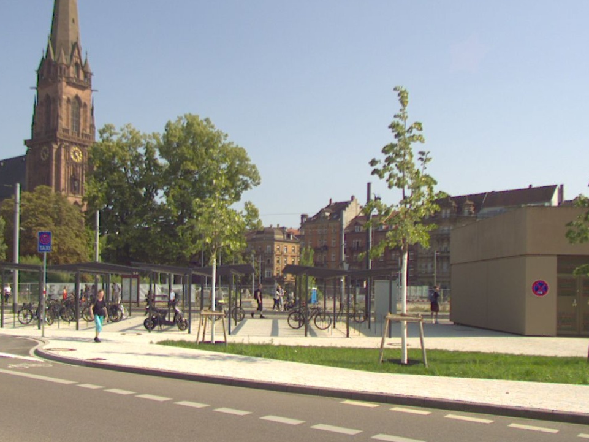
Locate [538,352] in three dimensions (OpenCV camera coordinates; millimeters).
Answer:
(7133, 3850, 19248)

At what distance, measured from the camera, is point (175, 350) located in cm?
1586

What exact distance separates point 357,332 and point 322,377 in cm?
1477

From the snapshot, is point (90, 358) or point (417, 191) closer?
point (90, 358)

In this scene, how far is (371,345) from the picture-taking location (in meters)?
20.6

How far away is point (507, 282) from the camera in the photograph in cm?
2473

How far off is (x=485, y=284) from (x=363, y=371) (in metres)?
16.5

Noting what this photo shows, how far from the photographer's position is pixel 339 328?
1081 inches

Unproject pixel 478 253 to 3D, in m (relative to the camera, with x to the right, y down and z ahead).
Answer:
(7.88, 1.45, 28.33)

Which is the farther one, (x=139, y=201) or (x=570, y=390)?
(x=139, y=201)

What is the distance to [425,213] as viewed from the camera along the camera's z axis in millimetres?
13481

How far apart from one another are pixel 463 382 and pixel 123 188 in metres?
61.1

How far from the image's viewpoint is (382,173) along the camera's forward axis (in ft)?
47.6

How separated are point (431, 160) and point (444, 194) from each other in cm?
77

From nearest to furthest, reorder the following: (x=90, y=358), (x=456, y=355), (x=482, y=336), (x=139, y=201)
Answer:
(x=90, y=358), (x=456, y=355), (x=482, y=336), (x=139, y=201)

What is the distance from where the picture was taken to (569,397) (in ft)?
31.0

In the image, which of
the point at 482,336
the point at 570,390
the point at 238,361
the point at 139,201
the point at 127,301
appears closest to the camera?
the point at 570,390

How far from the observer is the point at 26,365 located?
1144cm

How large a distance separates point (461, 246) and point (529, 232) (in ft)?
24.3

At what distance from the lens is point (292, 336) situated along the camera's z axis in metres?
23.1

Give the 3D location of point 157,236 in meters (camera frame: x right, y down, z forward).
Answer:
(-14.74, 1.55, 64.37)

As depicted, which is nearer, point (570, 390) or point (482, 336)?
point (570, 390)

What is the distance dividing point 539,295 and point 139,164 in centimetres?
5920
